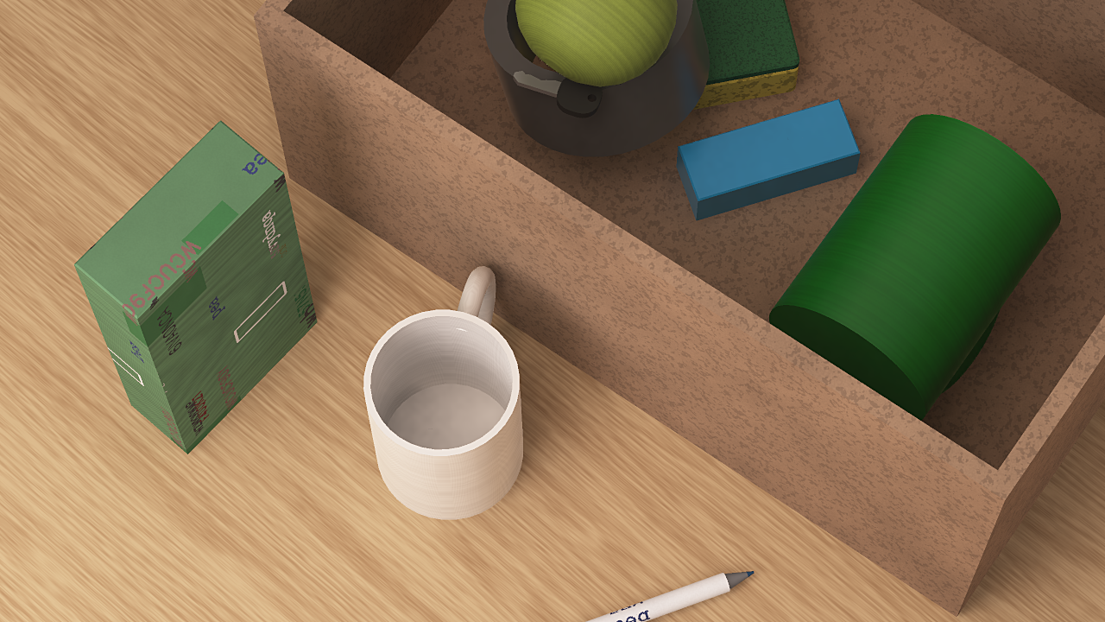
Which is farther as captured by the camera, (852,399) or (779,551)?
(779,551)

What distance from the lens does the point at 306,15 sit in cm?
132.8

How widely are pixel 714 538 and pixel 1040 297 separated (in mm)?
195

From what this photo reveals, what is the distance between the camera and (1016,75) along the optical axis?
147.2cm

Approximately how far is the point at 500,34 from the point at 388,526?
231 millimetres

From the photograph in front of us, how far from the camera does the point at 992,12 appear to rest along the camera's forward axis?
4.748 ft

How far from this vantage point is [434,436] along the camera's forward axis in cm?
140.5

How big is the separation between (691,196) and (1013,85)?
17.0 centimetres

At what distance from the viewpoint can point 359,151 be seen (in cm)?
136.1

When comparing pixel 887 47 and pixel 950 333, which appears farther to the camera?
pixel 887 47

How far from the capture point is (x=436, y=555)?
4.554ft

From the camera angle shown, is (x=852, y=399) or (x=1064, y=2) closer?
(x=852, y=399)

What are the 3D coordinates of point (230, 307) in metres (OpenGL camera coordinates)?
(-0.141, 0.001, -1.326)

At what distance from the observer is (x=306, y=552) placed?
1389 millimetres

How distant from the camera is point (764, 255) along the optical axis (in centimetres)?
143.8

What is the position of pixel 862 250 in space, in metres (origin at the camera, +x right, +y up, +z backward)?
(0.136, 0.027, -1.323)

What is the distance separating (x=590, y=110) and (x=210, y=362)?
8.01 inches

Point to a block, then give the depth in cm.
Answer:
[767,159], 143.0 cm
